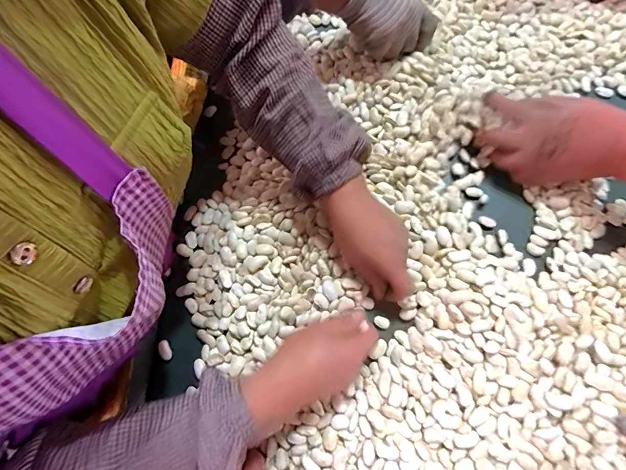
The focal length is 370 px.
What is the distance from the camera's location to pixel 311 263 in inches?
16.03

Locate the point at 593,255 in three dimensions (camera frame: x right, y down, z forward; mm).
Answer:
(320, 24, 419)

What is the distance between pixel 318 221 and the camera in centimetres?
42.2

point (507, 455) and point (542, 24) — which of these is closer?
point (507, 455)

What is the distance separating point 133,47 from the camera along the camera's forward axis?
0.739 feet

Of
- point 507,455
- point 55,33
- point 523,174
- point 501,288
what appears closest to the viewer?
point 55,33

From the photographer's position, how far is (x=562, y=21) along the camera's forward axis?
0.525 metres

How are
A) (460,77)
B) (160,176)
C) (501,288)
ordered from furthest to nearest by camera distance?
(460,77) > (501,288) > (160,176)

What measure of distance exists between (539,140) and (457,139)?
9.0 centimetres

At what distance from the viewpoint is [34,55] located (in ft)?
0.589

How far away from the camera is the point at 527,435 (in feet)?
1.114

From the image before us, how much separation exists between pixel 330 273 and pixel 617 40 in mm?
514

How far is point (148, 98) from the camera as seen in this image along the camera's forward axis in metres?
0.243

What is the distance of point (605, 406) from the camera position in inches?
13.73

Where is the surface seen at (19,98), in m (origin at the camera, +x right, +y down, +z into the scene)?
(-0.137, -0.064, 0.171)

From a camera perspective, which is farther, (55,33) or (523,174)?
(523,174)

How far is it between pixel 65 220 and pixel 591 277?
49.0 cm

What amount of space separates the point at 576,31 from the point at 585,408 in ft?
1.626

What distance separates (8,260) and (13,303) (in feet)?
0.082

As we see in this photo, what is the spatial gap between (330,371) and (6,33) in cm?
30.0

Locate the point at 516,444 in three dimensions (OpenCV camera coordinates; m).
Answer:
(0.186, 0.192, 0.336)

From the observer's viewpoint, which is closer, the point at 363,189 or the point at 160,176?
the point at 160,176

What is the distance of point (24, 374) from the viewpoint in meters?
0.198
